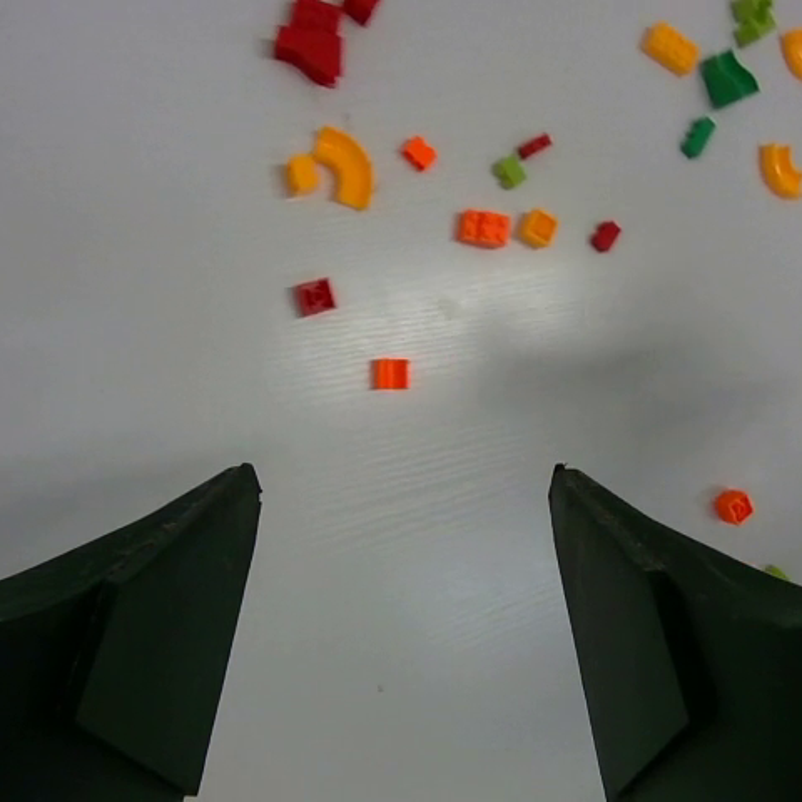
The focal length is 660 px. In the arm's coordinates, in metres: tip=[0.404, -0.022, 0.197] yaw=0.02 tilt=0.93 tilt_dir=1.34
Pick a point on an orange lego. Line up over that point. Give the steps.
Orange lego: at (667, 45)
Where the gripper would land: (297, 447)
Gap right in the image ≈ 0.216 m
Gap up in the image ≈ 0.232 m
Image right, in the arm's axes = (cos(yaw), sin(yaw)) = (cos(0.02), sin(0.02)) = (1.000, 0.020)
Image up, in the arm's axes = (-sin(yaw), cos(yaw)) = (-0.020, 1.000)
Move = gap right × image right + gap up × image up = 0.216 × (1.000, 0.020) + 0.232 × (-0.020, 1.000) = (0.211, 0.236) m
Target = tip + move = (0.404, -0.022) + (0.211, 0.236) = (0.615, 0.214) m
Length of the move = √(0.211² + 0.236²) = 0.317 m
Lined up before moving (within 0.02 m)? 0.317 ≥ 0.02, so no
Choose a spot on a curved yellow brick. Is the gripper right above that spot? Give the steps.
Curved yellow brick: at (336, 149)
Where the gripper would land: (297, 447)
Gap right in the image ≈ 0.019 m
Gap up in the image ≈ 0.147 m
Image right, in the arm's axes = (cos(yaw), sin(yaw)) = (cos(0.02), sin(0.02)) = (1.000, 0.020)
Image up, in the arm's axes = (-sin(yaw), cos(yaw)) = (-0.020, 1.000)
Move = gap right × image right + gap up × image up = 0.019 × (1.000, 0.020) + 0.147 × (-0.020, 1.000) = (0.016, 0.147) m
Target = tip + move = (0.404, -0.022) + (0.016, 0.147) = (0.420, 0.125) m
Length of the move = √(0.016² + 0.147²) = 0.148 m
Lined up (within 0.02 m)? 0.148 ≥ 0.02, so no
